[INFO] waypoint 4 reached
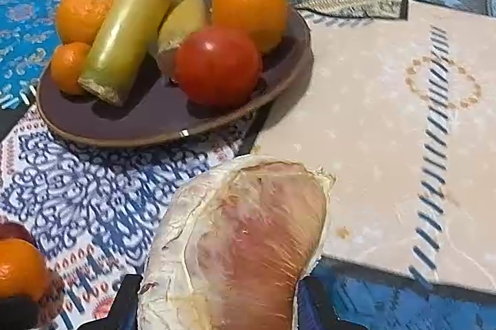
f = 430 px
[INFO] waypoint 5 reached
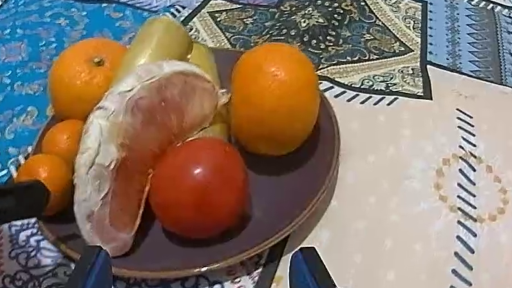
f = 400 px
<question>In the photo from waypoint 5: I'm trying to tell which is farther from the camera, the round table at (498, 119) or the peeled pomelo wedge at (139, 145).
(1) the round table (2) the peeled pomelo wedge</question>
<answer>1</answer>
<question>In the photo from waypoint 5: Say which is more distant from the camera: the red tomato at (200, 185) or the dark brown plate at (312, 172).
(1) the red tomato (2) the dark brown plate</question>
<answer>2</answer>
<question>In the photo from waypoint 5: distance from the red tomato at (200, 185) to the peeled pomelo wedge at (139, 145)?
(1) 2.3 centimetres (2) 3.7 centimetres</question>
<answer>2</answer>
